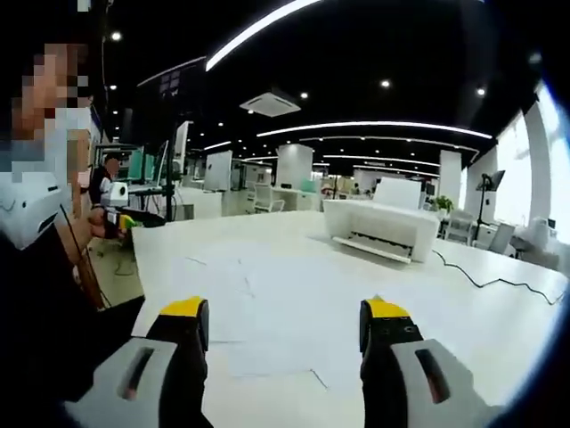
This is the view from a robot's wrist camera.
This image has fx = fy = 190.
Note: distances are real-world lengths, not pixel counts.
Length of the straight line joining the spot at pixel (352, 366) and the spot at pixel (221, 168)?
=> Roughly 298.3 cm.
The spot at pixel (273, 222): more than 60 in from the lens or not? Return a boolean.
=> False
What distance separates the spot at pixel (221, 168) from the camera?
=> Roughly 277.7 cm.
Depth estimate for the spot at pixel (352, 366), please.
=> Roughly 15.9 cm.
